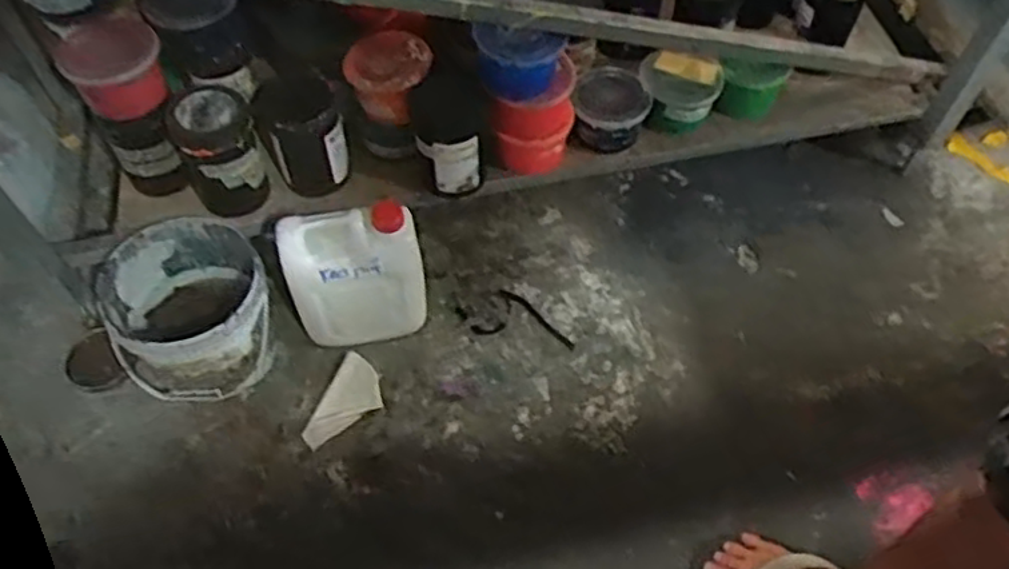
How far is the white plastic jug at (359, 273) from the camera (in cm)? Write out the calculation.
Endpoints: (286, 286), (424, 263)
Real size ≈ 21.0 cm
Size in pixels = √((424 - 286)² + (286 - 263)²) = 140 px
Focal length ≈ 820 px
Distance = focal length · real size / size in pixels = 820 · 21.0 / 140 = 123.0 cm
